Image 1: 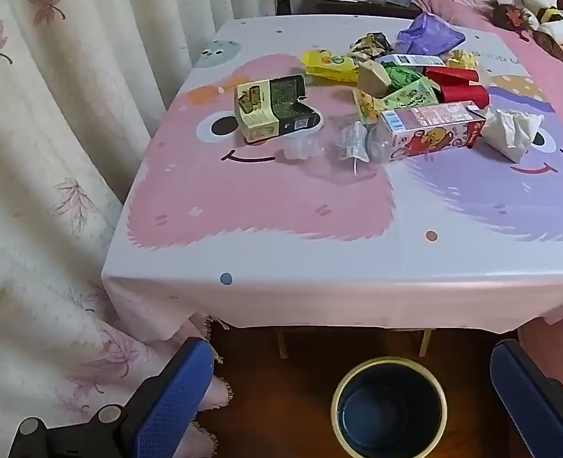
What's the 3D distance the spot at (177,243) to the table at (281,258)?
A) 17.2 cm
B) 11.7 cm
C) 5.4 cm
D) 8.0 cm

B

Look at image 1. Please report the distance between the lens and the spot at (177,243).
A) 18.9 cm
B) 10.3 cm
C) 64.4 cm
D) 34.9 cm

D

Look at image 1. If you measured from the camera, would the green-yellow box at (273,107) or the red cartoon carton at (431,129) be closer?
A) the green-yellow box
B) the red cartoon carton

B

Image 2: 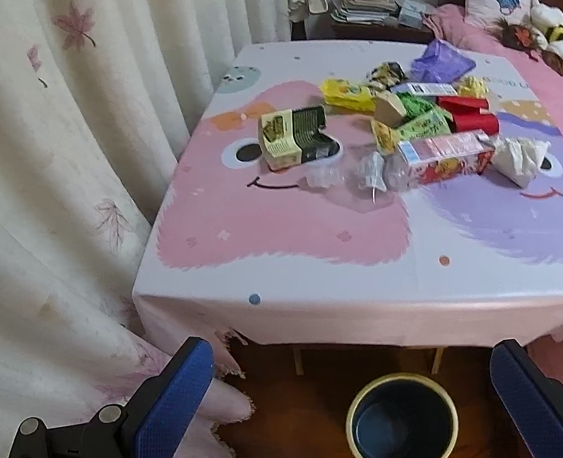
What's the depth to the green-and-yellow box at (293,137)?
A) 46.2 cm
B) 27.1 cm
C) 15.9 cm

A

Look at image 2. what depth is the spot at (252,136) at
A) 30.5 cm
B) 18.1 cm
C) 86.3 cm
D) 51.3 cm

D

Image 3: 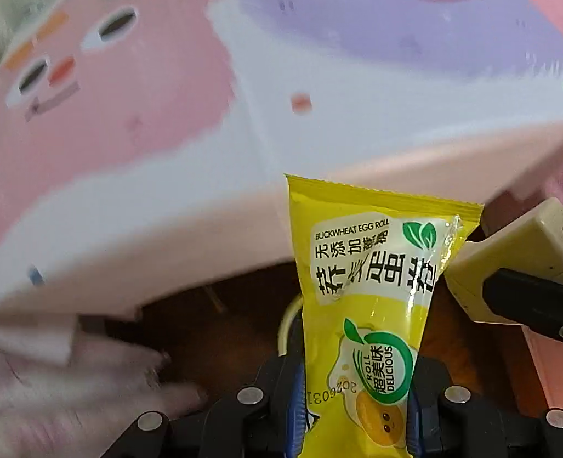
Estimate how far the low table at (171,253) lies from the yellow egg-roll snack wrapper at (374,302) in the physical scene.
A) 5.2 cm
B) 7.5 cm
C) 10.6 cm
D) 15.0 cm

D

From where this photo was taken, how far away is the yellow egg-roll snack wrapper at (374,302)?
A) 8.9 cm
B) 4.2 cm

A

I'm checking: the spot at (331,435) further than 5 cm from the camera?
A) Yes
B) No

A

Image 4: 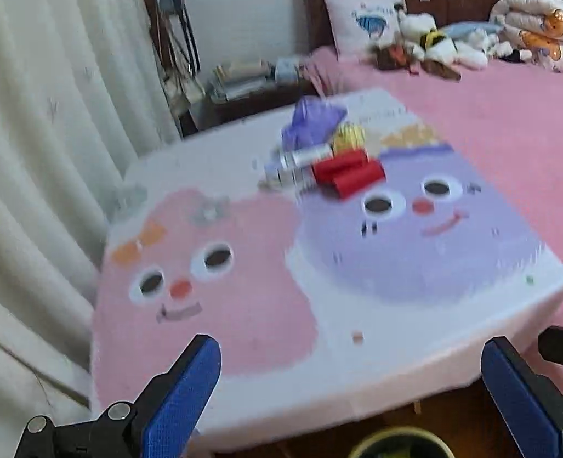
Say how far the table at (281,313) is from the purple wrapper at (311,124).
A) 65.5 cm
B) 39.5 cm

B

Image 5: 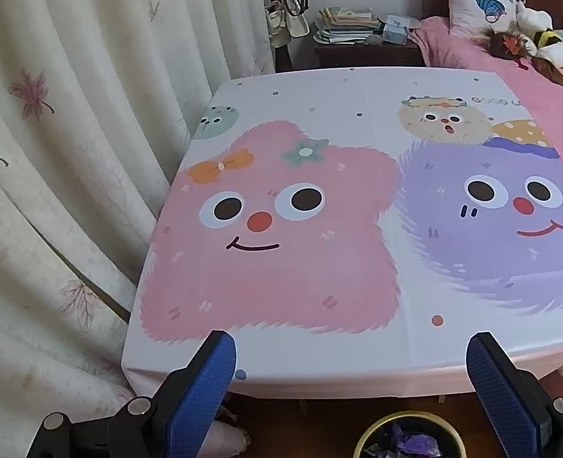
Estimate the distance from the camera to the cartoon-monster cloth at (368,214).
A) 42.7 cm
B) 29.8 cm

A

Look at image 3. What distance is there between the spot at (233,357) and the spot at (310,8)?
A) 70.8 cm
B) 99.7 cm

A

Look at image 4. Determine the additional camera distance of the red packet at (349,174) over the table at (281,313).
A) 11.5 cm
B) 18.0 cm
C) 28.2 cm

A

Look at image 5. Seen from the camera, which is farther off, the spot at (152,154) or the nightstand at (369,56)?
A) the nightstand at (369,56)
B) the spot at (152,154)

A

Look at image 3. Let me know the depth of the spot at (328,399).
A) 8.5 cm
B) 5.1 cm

A

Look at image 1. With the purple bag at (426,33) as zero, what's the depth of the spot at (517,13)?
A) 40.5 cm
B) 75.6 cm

A

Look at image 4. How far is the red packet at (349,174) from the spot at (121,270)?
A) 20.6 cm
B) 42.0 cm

B

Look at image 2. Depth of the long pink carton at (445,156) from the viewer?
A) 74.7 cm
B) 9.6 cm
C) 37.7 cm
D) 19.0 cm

C

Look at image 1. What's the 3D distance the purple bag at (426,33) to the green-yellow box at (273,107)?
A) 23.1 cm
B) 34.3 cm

B

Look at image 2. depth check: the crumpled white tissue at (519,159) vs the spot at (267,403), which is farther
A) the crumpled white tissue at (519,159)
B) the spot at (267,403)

B

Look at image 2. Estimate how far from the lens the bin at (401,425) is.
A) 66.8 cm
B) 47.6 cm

A

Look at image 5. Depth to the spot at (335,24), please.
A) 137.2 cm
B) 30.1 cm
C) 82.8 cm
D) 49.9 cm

A

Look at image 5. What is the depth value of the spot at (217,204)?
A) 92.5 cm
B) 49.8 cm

B

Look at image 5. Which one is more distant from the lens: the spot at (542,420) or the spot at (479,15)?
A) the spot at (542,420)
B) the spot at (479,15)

B

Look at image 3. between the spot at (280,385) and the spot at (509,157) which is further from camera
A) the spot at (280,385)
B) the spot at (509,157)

B

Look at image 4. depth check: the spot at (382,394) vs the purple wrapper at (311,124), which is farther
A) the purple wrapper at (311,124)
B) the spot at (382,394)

A

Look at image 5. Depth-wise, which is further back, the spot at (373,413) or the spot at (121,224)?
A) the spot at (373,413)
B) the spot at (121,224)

A

